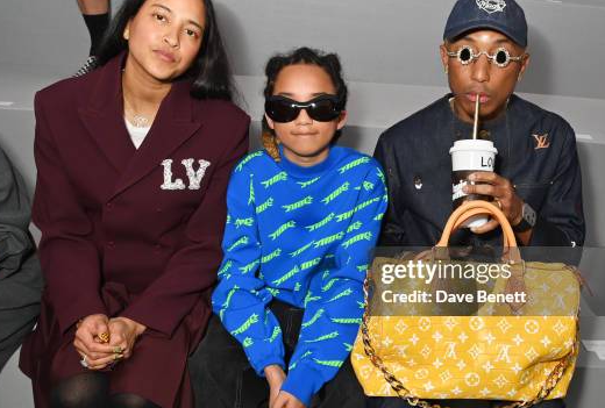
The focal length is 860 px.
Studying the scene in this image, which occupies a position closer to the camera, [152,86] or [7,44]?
[152,86]

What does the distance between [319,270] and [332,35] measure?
1365 millimetres

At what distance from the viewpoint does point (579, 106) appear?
296 cm

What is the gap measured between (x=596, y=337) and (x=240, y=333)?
85 cm

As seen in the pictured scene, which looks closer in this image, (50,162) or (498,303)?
(498,303)

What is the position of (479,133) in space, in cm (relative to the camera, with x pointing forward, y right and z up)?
(194, 40, 16)

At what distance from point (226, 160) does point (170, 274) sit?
0.95 feet

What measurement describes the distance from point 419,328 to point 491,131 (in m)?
0.57

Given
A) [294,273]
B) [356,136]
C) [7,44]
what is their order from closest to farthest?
[294,273] → [356,136] → [7,44]

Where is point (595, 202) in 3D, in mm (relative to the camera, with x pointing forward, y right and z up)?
(2626, 891, 4)

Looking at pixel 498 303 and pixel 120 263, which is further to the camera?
pixel 120 263

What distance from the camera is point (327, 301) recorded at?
182 centimetres

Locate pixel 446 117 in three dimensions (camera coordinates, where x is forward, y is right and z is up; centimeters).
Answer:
(197, 33, 20)

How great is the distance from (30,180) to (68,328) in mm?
847

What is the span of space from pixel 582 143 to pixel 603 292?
493 millimetres

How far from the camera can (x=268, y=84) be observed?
6.39 feet

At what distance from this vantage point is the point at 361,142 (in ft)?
8.46

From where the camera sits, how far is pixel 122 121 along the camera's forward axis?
1930mm

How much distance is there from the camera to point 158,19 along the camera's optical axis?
193cm

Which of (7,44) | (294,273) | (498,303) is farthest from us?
(7,44)

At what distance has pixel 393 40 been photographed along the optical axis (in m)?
3.03

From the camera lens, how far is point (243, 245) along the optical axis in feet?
6.14

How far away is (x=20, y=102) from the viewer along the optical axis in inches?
103
